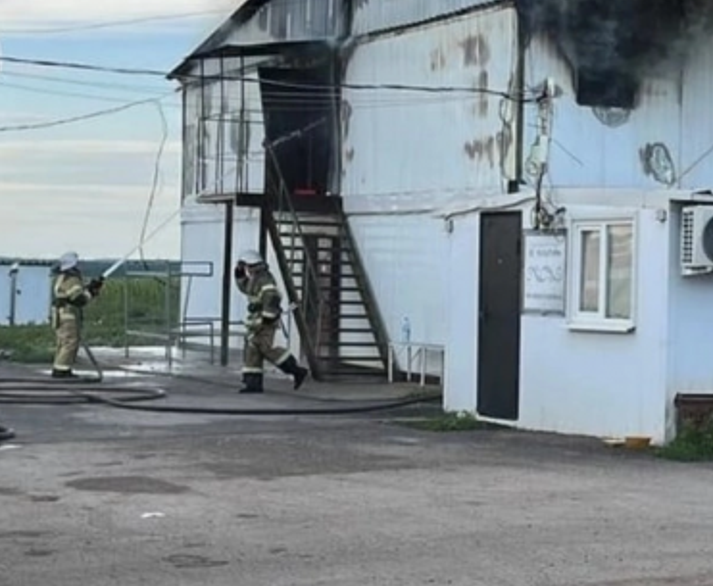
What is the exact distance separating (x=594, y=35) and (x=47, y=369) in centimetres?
901

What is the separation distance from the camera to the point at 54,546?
9.30m

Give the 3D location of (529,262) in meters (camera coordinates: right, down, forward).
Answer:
(1.75, -0.31, 16.52)

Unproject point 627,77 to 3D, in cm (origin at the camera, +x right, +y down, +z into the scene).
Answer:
(361, -286, 2153)

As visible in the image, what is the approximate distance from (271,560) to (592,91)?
13.5 meters

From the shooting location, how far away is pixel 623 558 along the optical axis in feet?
29.9

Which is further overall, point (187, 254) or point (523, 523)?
point (187, 254)

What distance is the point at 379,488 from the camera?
1201cm

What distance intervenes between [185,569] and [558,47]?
13.9 meters

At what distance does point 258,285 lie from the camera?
2069 centimetres

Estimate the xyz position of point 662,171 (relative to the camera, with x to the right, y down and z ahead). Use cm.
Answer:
(408, -161, 2162)

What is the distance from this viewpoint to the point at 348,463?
1353 centimetres

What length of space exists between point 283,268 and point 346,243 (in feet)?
5.66

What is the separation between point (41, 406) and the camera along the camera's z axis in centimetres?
1808

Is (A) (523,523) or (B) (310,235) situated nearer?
(A) (523,523)

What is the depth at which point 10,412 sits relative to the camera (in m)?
17.5

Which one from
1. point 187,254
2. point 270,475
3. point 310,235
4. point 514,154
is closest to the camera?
point 270,475

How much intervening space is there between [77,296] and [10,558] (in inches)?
500

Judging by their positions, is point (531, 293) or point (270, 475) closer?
point (270, 475)

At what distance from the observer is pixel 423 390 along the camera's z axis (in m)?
21.3

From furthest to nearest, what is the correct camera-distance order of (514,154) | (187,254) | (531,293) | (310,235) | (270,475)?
1. (187,254)
2. (310,235)
3. (514,154)
4. (531,293)
5. (270,475)

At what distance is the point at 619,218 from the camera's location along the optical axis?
620 inches

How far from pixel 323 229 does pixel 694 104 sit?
6603 mm
